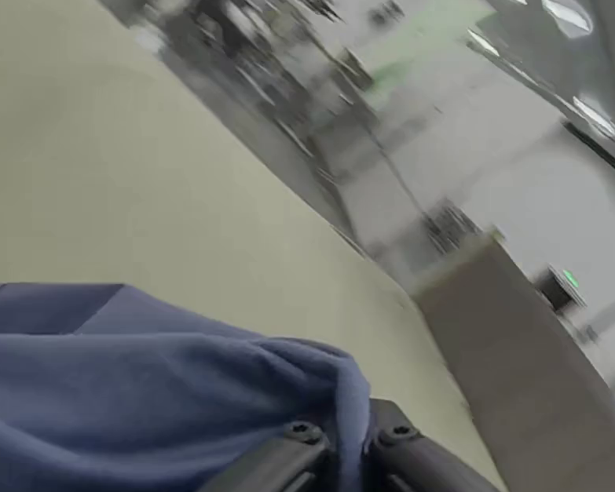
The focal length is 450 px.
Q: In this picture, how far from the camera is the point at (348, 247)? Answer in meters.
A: 1.238
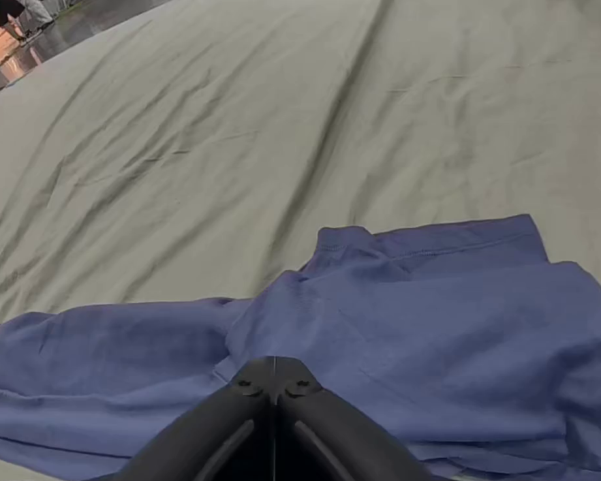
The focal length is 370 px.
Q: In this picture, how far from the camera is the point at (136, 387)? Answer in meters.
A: 0.205
